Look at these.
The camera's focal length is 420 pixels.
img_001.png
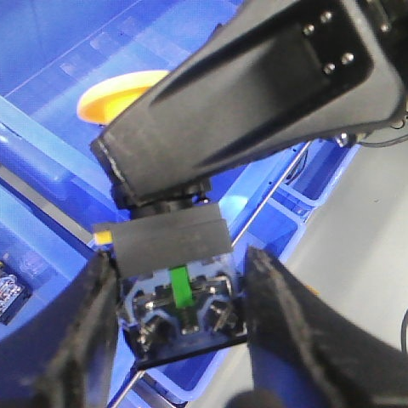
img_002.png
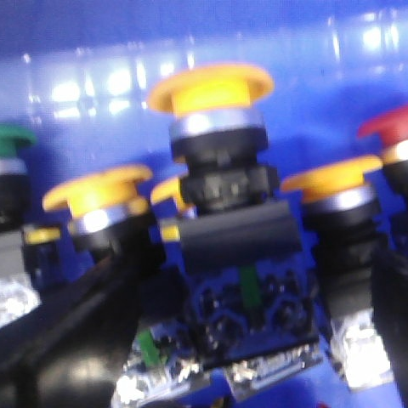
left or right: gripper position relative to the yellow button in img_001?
right
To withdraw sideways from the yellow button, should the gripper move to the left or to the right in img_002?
left
